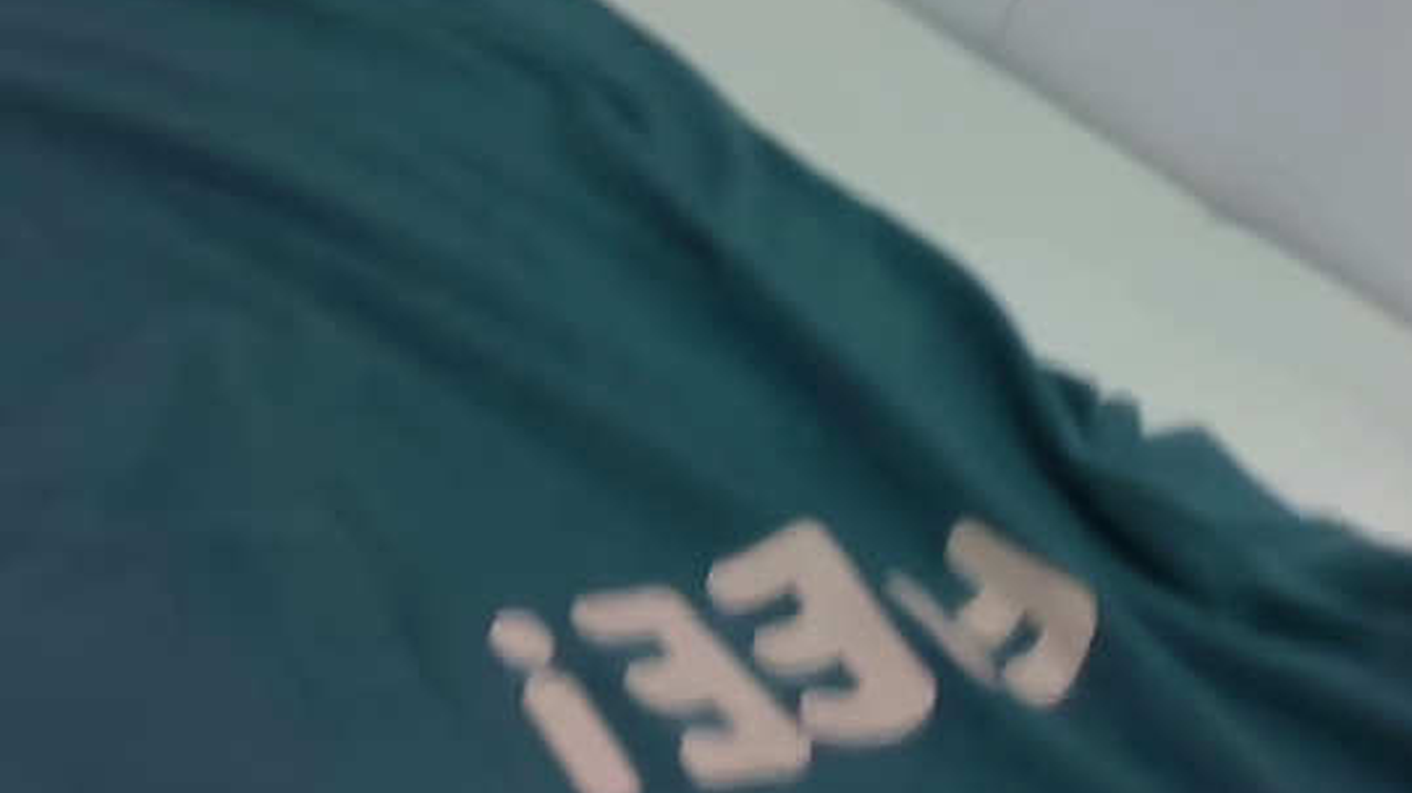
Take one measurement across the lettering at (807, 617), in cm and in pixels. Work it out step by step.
Actual size ≈ 5.6 cm
Opposite edges: (757, 544), (893, 740)
Apparent size = sqrt((893 - 757)^2 + (740 - 544)^2) = 239 px
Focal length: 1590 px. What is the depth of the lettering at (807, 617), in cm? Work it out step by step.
Distance from the camera = focal length * actual size / apparent size = 1590 * 5.6 / 239 = 37.3 cm
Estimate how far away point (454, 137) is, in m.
0.527
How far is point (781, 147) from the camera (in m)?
0.644
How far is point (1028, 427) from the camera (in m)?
0.492
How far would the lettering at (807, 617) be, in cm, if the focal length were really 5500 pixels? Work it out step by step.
Distance from the camera = focal length * actual size / apparent size = 5500 * 5.6 / 239 = 128.9 cm
